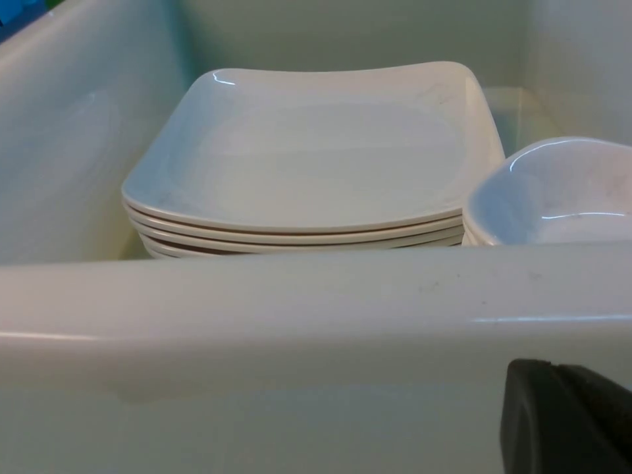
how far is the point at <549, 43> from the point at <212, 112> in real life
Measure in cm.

27.9

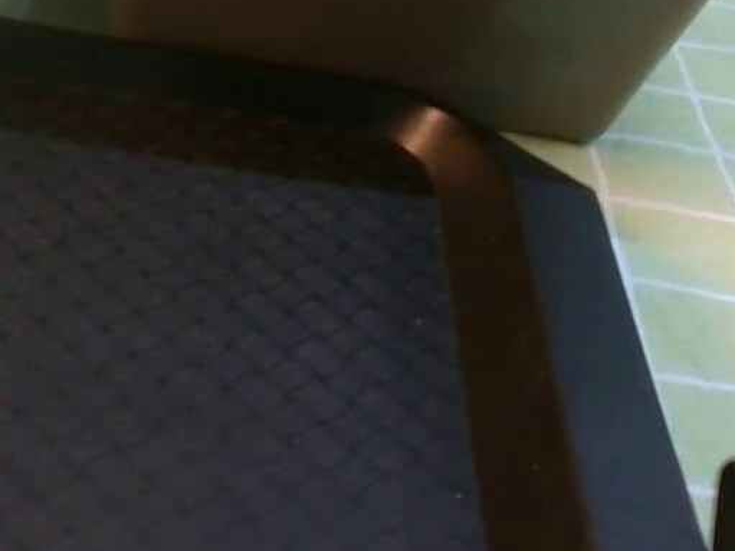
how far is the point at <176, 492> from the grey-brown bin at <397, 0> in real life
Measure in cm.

16.9

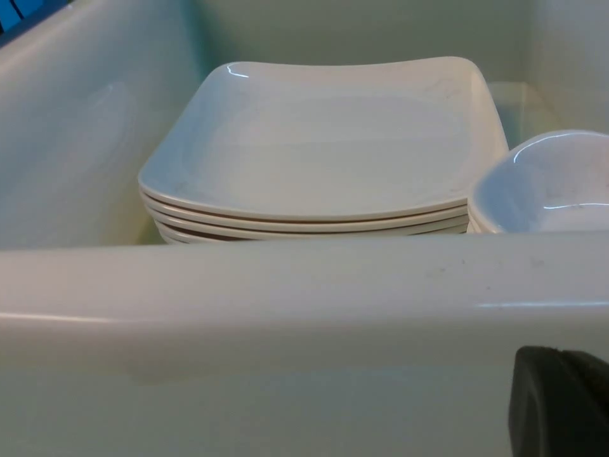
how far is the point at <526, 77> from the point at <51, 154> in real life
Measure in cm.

42.7

